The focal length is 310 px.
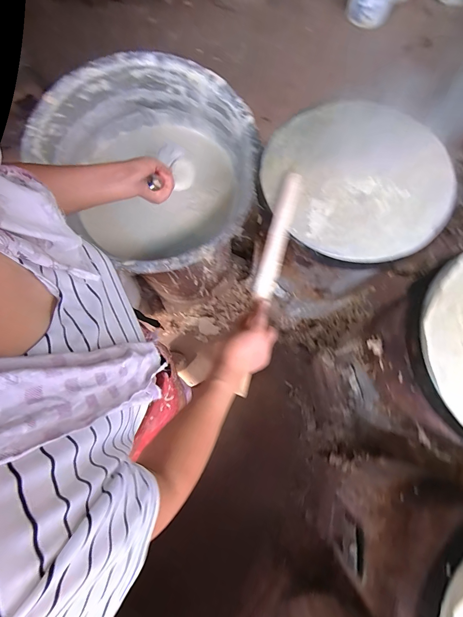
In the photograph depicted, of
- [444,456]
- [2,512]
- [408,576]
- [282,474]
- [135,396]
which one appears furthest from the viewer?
[282,474]

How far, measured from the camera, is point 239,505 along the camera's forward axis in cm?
123.5

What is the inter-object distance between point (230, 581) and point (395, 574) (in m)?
0.591

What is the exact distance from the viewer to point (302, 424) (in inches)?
49.09

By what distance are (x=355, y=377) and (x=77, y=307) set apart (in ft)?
2.360

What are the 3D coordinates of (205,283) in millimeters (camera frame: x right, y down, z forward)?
(-95, -90, 1099)

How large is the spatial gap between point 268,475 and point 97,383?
1216 millimetres

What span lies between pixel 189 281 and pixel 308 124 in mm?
557

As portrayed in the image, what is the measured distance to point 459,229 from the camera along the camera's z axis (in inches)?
58.75

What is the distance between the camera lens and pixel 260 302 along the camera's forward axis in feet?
1.790

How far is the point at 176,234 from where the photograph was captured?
83.4 cm

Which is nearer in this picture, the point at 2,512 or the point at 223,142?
the point at 2,512

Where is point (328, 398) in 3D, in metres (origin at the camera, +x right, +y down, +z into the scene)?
(0.333, 0.310, 1.056)

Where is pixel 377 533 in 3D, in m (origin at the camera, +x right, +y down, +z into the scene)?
(0.399, 0.618, 0.839)

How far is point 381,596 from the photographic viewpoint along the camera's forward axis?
0.730 m

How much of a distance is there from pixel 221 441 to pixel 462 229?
153.5 centimetres

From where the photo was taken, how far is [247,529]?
1.174 metres

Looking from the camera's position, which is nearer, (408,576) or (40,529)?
(40,529)

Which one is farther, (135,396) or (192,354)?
(192,354)

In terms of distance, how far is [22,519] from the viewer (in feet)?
0.512

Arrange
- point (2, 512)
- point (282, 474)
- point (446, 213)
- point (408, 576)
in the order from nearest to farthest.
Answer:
point (2, 512) → point (446, 213) → point (408, 576) → point (282, 474)

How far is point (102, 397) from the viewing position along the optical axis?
246mm

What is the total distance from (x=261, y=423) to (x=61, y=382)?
1.243m
